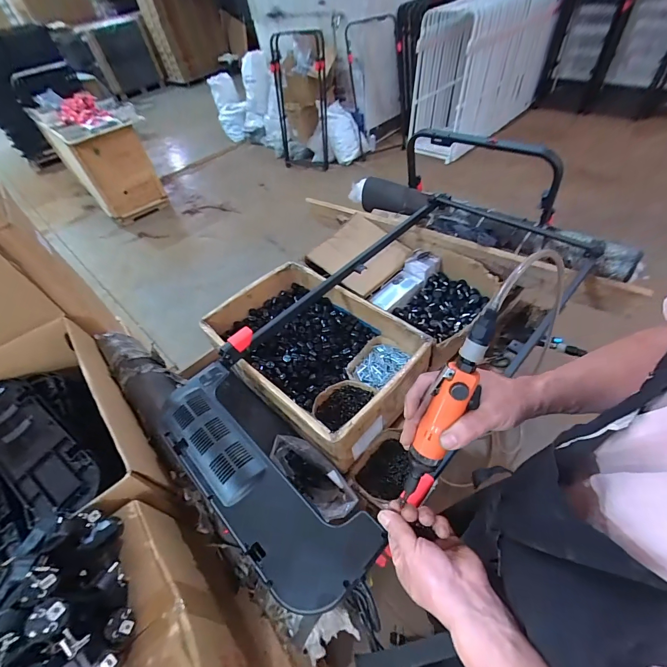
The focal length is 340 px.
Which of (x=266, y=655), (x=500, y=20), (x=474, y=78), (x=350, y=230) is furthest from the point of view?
(x=474, y=78)

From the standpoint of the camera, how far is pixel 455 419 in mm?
376

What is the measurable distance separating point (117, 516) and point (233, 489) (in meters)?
0.18

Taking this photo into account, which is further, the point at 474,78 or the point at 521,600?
the point at 474,78

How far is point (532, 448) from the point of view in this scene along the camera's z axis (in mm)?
709

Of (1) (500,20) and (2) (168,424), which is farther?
(1) (500,20)

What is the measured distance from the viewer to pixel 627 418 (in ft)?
0.93

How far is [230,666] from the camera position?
46.6 centimetres

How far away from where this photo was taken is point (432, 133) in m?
1.05

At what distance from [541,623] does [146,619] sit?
478 millimetres

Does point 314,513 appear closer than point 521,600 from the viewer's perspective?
No

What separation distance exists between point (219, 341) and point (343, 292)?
350 millimetres

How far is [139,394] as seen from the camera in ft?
2.56

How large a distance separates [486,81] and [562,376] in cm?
257.0

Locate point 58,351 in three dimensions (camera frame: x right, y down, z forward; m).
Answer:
(-0.727, 0.048, 0.895)

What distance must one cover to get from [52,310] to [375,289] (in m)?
0.85

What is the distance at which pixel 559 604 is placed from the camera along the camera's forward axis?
0.29 meters

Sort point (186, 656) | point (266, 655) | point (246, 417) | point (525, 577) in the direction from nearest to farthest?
point (525, 577), point (186, 656), point (266, 655), point (246, 417)

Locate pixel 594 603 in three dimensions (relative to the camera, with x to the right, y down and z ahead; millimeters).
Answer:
(190, 196, 246)

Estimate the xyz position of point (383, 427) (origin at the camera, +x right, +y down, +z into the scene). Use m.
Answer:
(0.117, 0.218, 0.786)

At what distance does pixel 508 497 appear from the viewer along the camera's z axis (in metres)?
0.42

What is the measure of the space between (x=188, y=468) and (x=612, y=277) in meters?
1.07

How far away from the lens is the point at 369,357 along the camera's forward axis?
0.92 m
